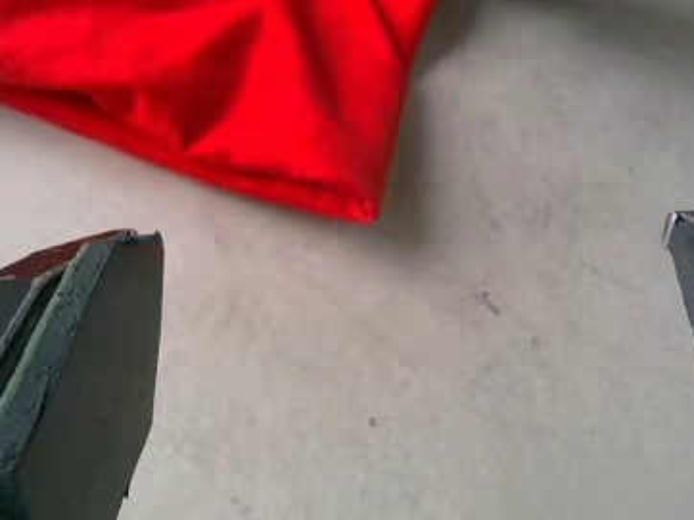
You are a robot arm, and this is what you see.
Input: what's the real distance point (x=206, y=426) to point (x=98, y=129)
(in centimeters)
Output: 8.9 centimeters
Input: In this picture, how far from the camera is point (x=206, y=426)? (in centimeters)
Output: 17.2 centimeters
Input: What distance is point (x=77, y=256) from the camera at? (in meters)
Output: 0.079 meters
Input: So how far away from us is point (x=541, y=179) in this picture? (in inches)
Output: 9.4 inches
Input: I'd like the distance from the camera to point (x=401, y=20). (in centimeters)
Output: 23.9 centimeters
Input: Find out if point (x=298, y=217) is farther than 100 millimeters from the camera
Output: Yes
